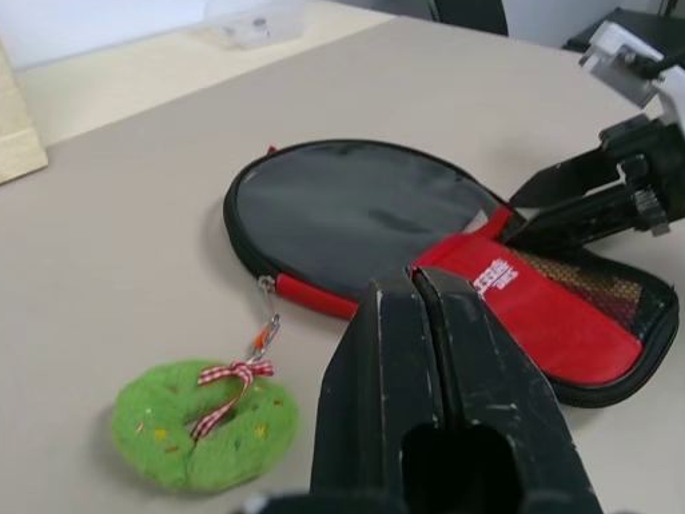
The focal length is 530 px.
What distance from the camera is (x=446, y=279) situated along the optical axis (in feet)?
0.27

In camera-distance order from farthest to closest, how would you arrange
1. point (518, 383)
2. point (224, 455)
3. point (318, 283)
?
point (318, 283) → point (224, 455) → point (518, 383)

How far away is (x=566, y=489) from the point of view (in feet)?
0.20

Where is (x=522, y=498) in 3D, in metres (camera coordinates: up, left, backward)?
(-0.027, -0.020, -0.059)

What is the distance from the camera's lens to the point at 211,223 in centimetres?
39.9

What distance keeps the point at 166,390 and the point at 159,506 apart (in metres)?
0.05

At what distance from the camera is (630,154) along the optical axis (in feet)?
0.93

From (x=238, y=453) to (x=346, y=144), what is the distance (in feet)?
0.89

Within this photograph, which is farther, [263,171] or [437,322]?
[263,171]

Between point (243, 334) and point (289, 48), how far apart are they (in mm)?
523

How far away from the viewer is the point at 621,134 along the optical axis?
0.29 meters

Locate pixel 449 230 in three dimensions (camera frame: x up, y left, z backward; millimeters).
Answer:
(17, -68, -335)

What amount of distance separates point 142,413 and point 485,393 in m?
0.20

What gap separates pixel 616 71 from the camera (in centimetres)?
27.7

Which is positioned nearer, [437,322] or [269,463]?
[437,322]

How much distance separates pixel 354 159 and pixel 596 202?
18.0cm

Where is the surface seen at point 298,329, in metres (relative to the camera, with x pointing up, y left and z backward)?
(-0.041, 0.024, -0.303)

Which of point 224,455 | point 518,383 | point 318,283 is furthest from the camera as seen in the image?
point 318,283

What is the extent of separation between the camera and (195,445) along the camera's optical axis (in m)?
0.22

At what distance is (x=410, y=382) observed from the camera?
0.06m

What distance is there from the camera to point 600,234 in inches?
12.06

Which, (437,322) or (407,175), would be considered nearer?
(437,322)

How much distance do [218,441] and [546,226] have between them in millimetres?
222
